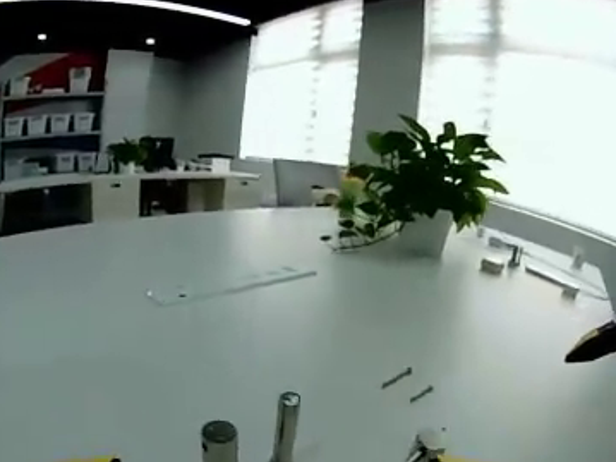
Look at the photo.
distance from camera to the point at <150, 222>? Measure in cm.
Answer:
93.5
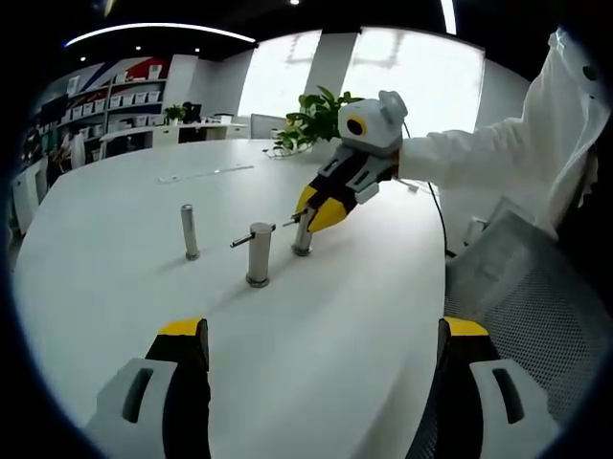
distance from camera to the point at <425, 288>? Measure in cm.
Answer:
25.7
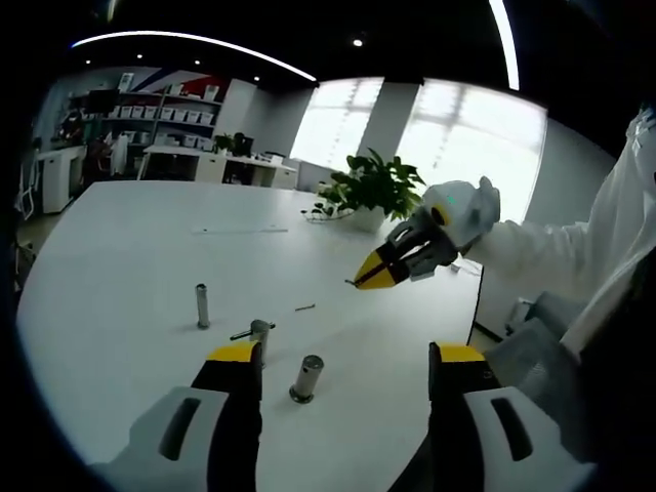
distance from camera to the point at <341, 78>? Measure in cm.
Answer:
315.4
